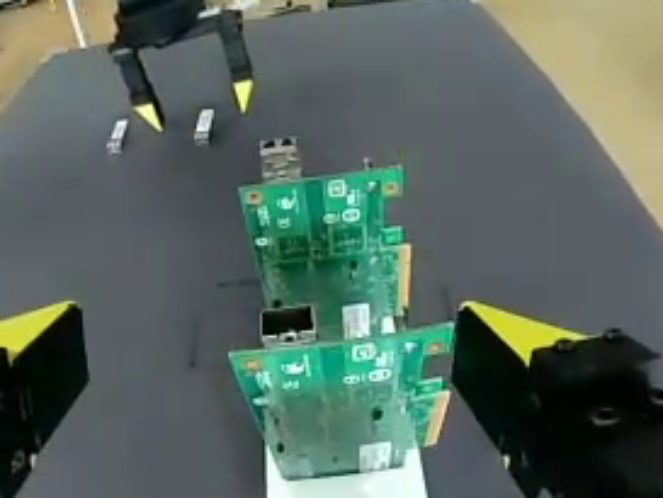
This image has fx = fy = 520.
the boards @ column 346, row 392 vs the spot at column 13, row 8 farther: spot at column 13, row 8
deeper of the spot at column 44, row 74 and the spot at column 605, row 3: spot at column 605, row 3
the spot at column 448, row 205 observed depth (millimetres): 390
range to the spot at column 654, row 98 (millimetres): 1716
